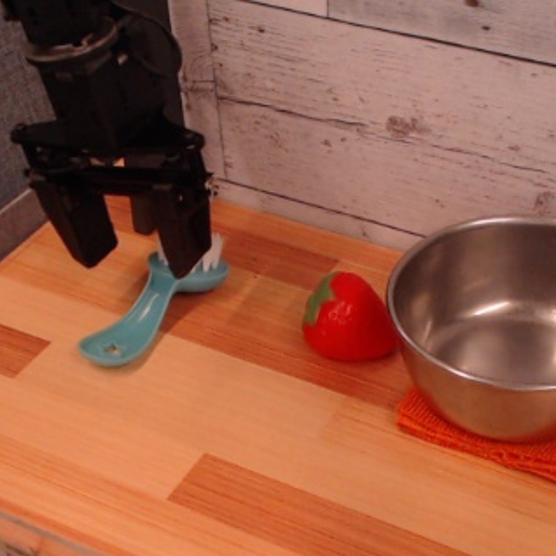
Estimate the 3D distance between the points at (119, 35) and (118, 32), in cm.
0.2
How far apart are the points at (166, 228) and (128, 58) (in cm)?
7.4
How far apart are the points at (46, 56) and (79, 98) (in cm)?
2.2
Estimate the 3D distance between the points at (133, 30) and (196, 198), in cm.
7.6
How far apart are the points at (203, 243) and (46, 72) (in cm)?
10.4
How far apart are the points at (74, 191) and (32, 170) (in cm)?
2.1
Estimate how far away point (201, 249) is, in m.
0.508
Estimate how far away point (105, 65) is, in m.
0.447
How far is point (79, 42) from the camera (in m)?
0.435
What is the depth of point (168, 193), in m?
0.463
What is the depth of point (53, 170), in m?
0.492
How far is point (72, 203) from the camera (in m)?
0.502
